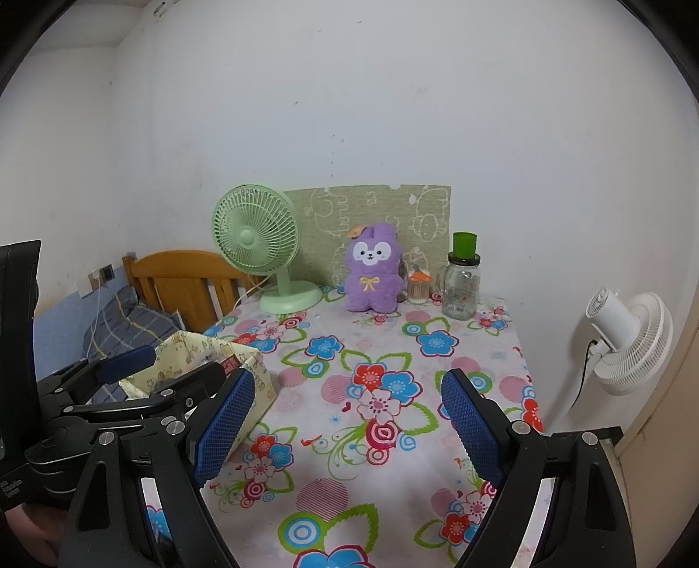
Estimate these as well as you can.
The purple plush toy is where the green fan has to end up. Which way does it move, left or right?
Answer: right
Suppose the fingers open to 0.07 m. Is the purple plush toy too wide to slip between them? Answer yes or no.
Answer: yes
